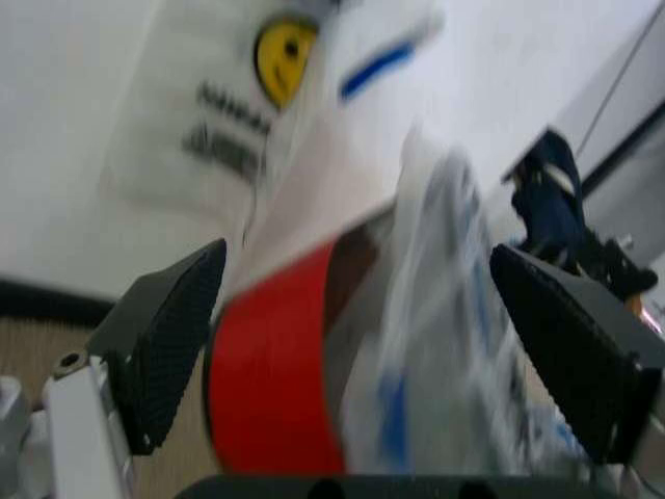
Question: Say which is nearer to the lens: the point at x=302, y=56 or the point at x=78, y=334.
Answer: The point at x=302, y=56

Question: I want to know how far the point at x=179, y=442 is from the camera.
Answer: 508 millimeters

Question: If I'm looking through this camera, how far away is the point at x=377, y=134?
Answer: 495 millimeters

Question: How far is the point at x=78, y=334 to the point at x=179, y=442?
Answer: 185 millimeters

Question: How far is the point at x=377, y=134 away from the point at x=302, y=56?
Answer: 155 millimeters

